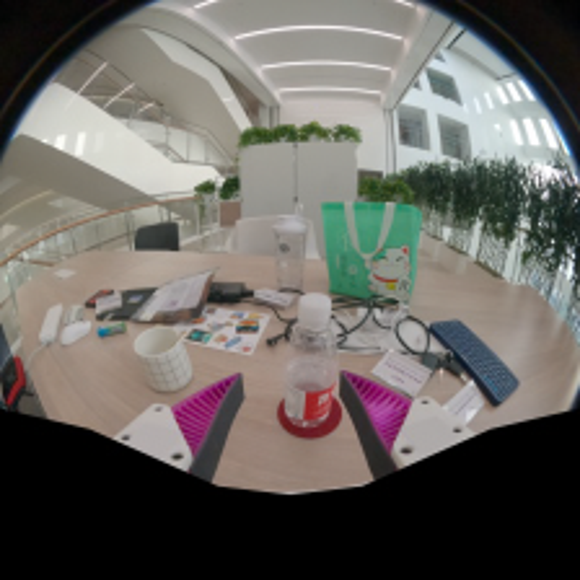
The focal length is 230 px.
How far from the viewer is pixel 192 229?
4422mm

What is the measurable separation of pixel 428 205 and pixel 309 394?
446.8 cm

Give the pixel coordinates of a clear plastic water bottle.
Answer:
(312,366)

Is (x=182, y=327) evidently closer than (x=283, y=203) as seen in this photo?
Yes

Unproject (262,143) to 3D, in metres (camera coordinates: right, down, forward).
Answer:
(-0.385, -1.952, 2.576)

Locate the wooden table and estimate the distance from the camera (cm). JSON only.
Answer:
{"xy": [260, 441], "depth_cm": 22.9}

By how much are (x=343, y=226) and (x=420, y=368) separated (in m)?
0.377

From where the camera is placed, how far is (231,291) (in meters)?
0.572

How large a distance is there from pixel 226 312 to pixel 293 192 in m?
2.567

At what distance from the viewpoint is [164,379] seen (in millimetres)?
273

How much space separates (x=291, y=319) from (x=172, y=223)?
147.3 cm

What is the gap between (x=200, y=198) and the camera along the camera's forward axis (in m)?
3.124

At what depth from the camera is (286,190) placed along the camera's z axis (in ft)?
8.975

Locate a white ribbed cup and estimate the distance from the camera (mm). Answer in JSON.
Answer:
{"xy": [164, 358], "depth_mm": 266}

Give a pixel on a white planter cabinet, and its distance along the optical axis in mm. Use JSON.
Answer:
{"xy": [299, 177], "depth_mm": 2648}

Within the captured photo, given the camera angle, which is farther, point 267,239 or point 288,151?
point 288,151

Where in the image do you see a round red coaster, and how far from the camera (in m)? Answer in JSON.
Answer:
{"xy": [309, 431], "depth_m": 0.244}

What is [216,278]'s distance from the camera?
0.736 m

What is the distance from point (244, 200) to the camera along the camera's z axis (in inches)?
112.90

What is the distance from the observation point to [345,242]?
54.6 centimetres

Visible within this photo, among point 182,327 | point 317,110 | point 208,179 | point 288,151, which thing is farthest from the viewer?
point 317,110

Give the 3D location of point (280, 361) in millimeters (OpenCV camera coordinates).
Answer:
(-18, 124, 375)

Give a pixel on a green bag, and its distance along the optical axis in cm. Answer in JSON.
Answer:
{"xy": [368, 249], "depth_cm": 51.9}
